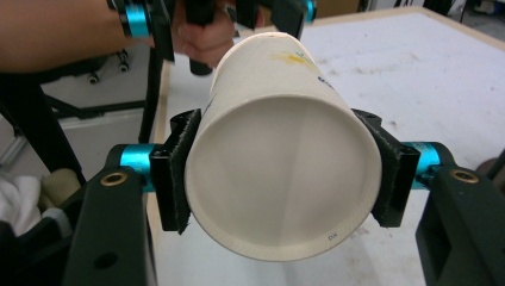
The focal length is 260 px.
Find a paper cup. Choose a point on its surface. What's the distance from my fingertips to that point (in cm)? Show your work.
Where the fingertips would meet: pixel (272, 157), depth ≈ 11.2 cm
Paper cup: pixel (282, 165), depth ≈ 7.5 cm
Ahead = object depth − fingertip depth = 7.5 − 11.2 = -3.7 cm
Right of the fingertips ≈ 0.0 cm
Down from the fingertips ≈ 0.0 cm
Straight-line distance = √(ahead² + right² + down²) = √((-3.7)² + 0.0² + 0.0²) = 3.7 cm
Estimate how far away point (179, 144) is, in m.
0.08
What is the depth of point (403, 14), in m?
0.53
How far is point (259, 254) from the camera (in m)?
0.08
